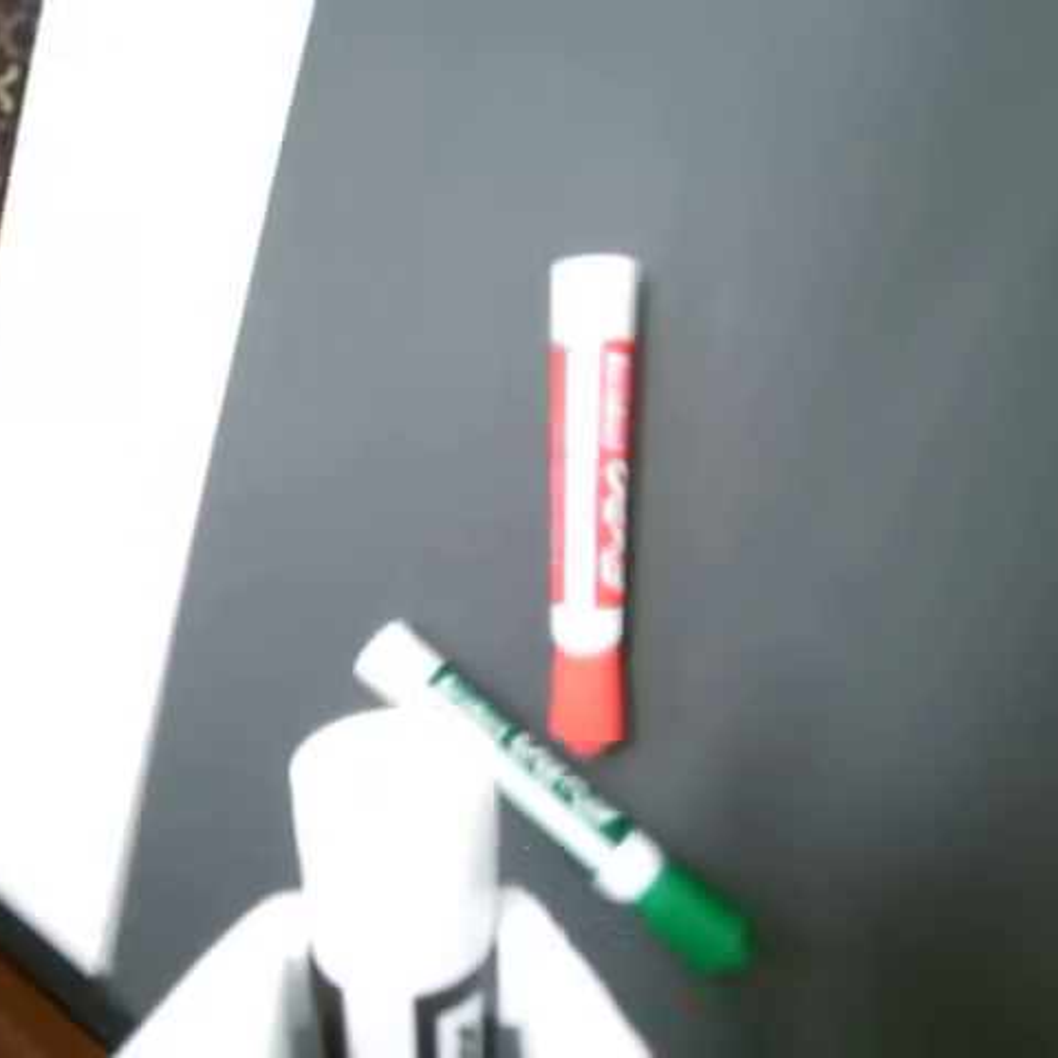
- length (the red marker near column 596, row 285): 129 mm
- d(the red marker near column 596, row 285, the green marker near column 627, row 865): 145 mm
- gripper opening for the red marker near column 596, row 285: 19 mm
